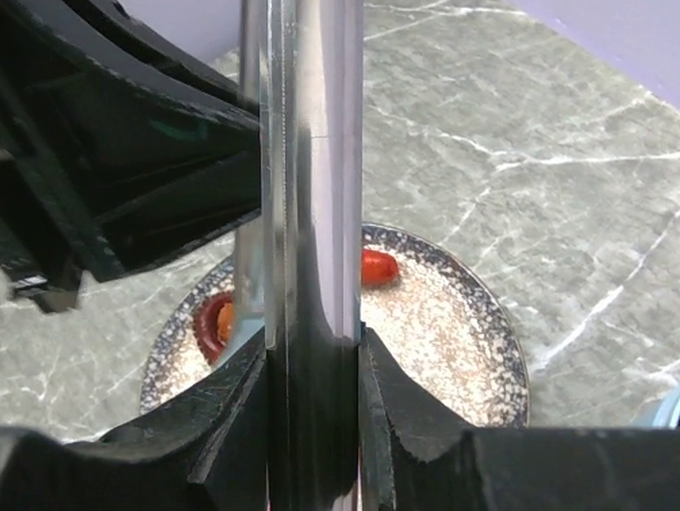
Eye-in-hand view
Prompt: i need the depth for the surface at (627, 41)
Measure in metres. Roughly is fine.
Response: 0.48 m

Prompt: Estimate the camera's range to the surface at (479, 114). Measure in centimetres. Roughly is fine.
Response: 50 cm

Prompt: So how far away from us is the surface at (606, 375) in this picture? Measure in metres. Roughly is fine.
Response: 0.36 m

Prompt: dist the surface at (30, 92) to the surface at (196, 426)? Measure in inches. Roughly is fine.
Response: 4 in

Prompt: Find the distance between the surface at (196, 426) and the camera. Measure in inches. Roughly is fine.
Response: 3 in

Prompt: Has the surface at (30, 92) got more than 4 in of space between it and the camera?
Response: Yes

